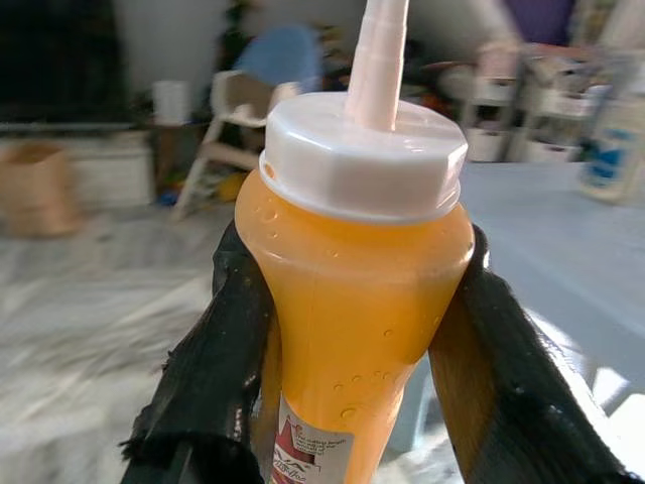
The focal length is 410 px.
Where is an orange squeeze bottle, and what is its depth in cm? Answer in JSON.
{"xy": [353, 222], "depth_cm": 6.4}
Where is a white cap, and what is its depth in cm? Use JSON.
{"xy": [359, 155], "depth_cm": 5.8}
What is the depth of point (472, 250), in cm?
7.4
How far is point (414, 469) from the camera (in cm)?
94.2
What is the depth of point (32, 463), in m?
0.872
